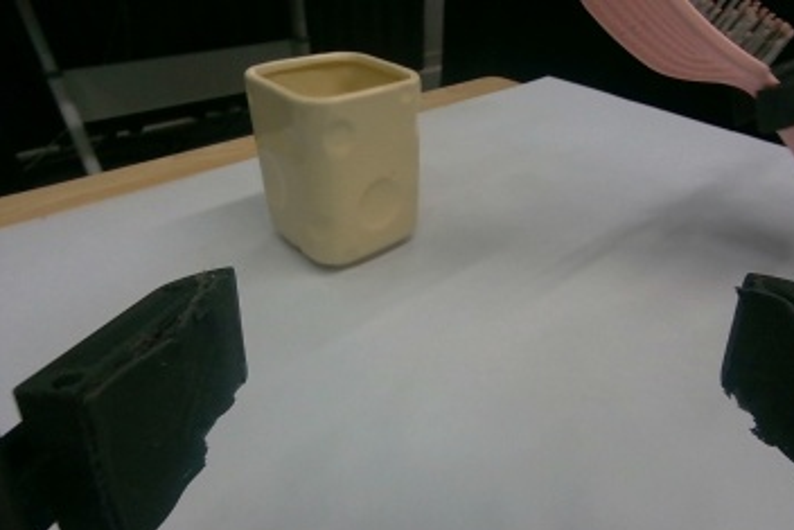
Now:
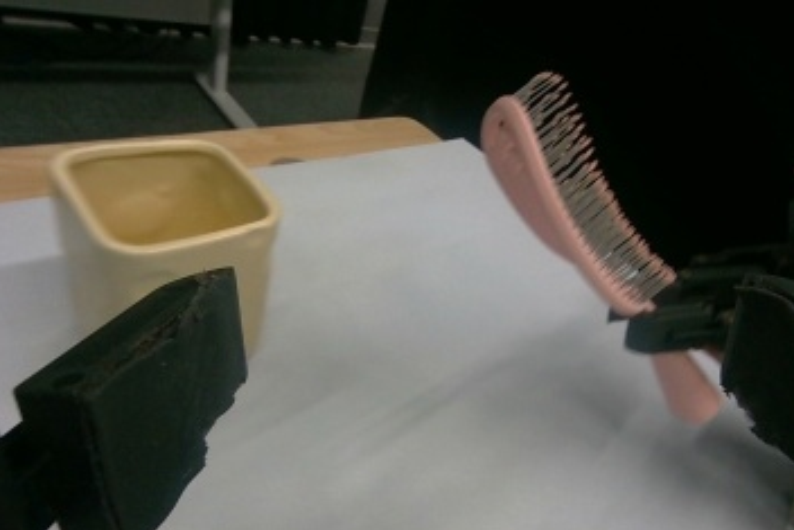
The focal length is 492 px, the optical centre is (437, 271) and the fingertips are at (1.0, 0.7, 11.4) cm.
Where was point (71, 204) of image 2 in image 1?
[271, 87]
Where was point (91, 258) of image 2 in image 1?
[289, 139]
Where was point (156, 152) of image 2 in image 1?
[315, 64]
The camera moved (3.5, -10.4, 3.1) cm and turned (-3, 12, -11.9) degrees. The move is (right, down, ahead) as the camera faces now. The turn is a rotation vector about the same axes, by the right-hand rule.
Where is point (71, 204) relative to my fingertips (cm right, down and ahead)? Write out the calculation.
Match in image 1: (271, 87)
Lens distortion: small
With the camera's turn undone = (271, 87) rotated by (3, -12, 11.9) degrees = (192, -7)
Shift in y = -7 - 204 = -211 px
Pixels from centre = -7 - 271 = -278 px
Depth = (focal length * move down - pixels from centre * move ahead) / shift = (492 * (-10.4) - (-278) * 3.1) / (-211) = (-5116.8 - (-861.8)) / (-211) = -4255 / (-211) = 20.2 cm
Right of the camera ~ -15.3 cm
Down from the camera ~ -2.8 cm
Offset = (right, down, depth) - fingertips = (-15.3, -2.8, 20.2) - (1.0, 0.7, 11.4) = (-16.3, -3.5, 8.8) cm
If I closed now, would that point be between the fingertips? no
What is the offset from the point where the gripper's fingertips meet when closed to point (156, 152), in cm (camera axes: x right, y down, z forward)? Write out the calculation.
Match in image 1: (315, 64)
Lens distortion: small
With the camera's turn undone = (315, 64) rotated by (3, -12, 11.9) degrees = (248, -17)
Shift in y = -17 - 152 = -169 px
Pixels from centre = -17 - 271 = -288 px
Depth = (focal length * move down - pixels from centre * move ahead) / shift = (492 * (-10.4) - (-288) * 3.1) / (-169) = (-5116.8 - (-892.8)) / (-169) = -4224 / (-169) = 25.0 cm
Right of the camera = (x - centre x) * depth / focal length = (156 - 437) * 25.0 / 492 = -14.3 cm
Down from the camera = (y - centre y) * depth / focal length = (152 - 271) * 25.0 / 492 = -6.0 cm
Offset = (right, down, depth) - fingertips = (-14.3, -6.0, 25.0) - (1.0, 0.7, 11.4) = (-15.3, -6.7, 13.6) cm
If I closed now, would that point be between the fingertips? no
